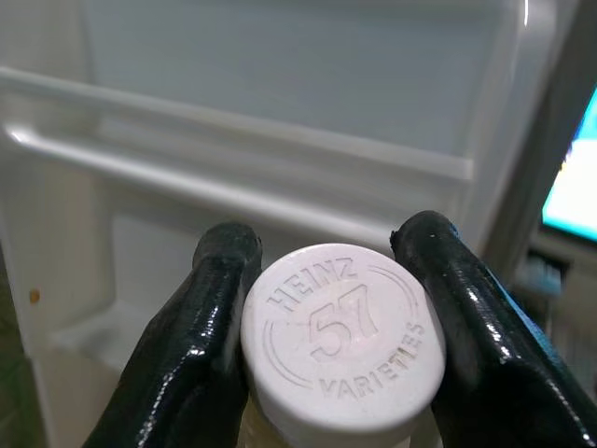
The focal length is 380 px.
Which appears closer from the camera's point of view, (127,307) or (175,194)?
(175,194)

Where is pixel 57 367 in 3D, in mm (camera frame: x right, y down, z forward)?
(-247, 152, 383)

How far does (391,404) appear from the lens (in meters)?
0.062

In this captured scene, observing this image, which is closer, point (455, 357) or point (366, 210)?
point (455, 357)

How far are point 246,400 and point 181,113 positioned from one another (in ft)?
0.756

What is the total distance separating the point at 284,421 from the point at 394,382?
0.020 meters

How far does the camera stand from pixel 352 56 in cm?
24.8

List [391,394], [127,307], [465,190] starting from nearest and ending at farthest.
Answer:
[391,394] → [465,190] → [127,307]

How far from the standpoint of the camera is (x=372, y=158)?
0.806ft

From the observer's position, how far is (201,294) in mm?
67

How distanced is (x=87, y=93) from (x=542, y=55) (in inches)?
11.19

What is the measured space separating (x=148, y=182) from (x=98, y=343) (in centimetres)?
20.7

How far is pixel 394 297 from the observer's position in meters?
0.073

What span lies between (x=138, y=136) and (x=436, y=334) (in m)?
0.305

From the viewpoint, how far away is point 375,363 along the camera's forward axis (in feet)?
0.213

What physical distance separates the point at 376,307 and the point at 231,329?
2.7cm

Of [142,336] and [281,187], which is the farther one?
[281,187]

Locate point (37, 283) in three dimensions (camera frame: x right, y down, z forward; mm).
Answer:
(-239, 59, 343)

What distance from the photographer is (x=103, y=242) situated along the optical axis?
1.283ft

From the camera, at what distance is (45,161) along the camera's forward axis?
314 mm

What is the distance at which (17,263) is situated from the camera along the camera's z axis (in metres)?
0.323

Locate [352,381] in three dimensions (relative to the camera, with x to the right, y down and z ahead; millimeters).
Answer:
(9, 27, 63)

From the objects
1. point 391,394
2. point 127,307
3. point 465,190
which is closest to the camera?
point 391,394
